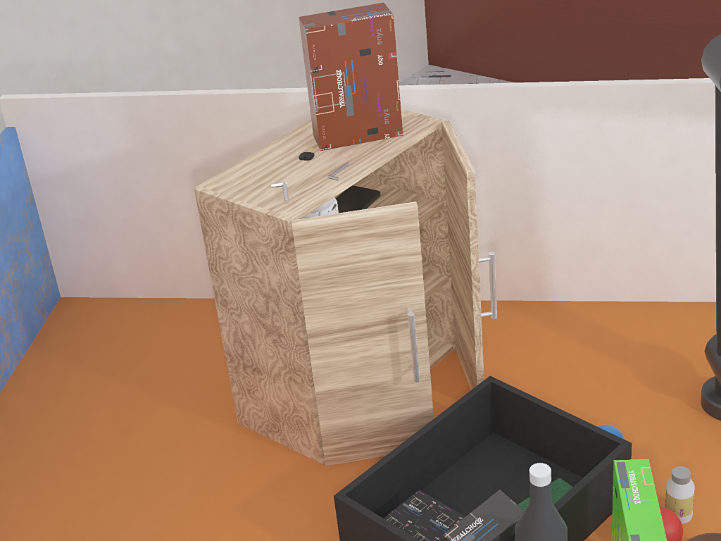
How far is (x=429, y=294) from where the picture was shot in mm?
2334

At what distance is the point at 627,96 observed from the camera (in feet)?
7.571

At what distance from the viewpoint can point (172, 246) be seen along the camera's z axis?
2.652 metres

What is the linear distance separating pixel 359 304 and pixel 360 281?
4.6 cm

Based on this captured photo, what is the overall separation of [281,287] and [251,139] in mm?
546

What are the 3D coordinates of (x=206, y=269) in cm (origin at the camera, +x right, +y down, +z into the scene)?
(-33.9, -0.2, 267.2)

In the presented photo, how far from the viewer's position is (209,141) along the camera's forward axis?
249.6 cm

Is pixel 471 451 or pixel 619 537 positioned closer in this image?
pixel 619 537

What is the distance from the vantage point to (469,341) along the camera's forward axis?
2267 millimetres

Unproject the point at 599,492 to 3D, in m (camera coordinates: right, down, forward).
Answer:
(0.389, 0.360, 1.971)

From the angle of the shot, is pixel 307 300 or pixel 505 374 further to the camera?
pixel 505 374

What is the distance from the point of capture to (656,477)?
209.9 centimetres

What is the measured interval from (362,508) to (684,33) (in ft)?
11.185

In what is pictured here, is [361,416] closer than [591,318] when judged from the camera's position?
Yes

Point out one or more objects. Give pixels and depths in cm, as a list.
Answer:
- box [352,75]: 207.9 cm
- key [307,155]: 212.2 cm

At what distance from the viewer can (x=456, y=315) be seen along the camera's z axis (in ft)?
7.804

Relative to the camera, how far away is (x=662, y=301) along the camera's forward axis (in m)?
2.542

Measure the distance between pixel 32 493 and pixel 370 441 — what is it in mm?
627
